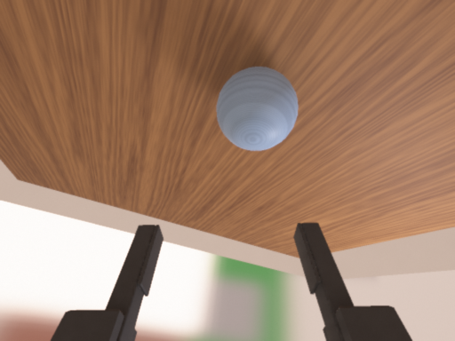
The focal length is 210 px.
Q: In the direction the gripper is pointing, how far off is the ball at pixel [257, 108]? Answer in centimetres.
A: 5.5 cm
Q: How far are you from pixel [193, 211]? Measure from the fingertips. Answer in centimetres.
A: 32.2 cm
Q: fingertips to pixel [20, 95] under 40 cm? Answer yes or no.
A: Yes
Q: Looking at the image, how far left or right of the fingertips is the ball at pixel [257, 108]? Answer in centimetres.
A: Right 1.9 cm
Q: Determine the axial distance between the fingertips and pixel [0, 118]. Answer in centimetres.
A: 17.9 cm
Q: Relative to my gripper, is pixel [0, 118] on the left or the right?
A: Left
